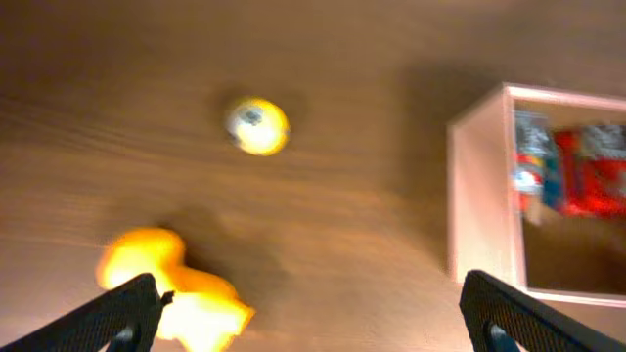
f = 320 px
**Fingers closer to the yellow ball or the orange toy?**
the orange toy

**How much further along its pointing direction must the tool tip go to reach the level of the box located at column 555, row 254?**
22.1 cm

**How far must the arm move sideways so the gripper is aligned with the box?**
right by 28.2 cm

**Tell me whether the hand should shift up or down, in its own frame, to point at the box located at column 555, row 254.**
down

